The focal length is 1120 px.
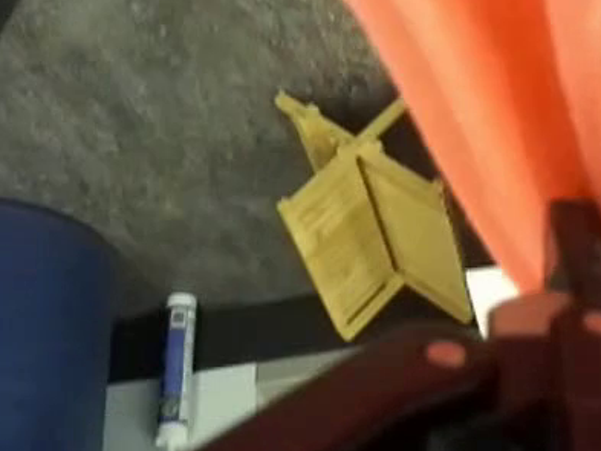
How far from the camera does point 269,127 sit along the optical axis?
6.757 ft

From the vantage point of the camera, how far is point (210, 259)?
2482mm

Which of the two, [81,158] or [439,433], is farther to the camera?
[81,158]

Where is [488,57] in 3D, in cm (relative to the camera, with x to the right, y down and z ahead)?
(2.9, -2.6, 16.7)

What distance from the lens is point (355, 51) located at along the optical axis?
1.87 meters

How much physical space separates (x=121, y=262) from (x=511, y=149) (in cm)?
234.8

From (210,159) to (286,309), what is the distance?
591mm

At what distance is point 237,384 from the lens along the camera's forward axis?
8.374 ft

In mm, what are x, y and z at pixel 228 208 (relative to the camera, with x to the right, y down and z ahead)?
(-143, -36, 2298)

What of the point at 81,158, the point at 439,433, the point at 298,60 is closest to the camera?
the point at 439,433

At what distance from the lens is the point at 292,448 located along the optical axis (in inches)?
4.17

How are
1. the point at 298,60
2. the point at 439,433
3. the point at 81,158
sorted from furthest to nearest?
the point at 81,158
the point at 298,60
the point at 439,433

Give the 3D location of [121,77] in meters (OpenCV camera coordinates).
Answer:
(-0.305, -0.256, 1.937)

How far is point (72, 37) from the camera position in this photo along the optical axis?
72.58 inches

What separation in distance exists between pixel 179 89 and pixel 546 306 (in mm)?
1854

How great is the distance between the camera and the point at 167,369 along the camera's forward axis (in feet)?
8.18

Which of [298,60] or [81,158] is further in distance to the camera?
[81,158]

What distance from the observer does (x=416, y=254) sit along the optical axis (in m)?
2.04

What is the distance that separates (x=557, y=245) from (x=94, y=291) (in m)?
2.19

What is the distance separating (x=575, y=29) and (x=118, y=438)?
2.40 m

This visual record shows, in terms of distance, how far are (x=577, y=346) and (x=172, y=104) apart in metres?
1.91

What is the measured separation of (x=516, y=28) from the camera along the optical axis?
0.545 feet
